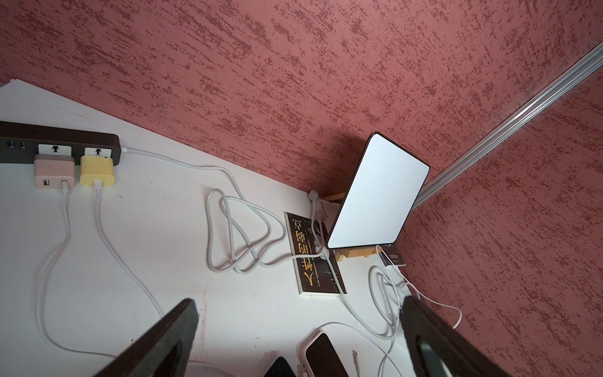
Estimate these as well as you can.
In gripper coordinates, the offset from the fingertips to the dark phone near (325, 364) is 1.9 in to the right, 14.3 in down and 5.8 in forward.
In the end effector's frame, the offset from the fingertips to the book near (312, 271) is 1.3 in to the right, 12.5 in down and 12.3 in forward.
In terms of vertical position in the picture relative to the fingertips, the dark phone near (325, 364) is further down.
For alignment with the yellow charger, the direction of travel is left.
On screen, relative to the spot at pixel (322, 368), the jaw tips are higher.
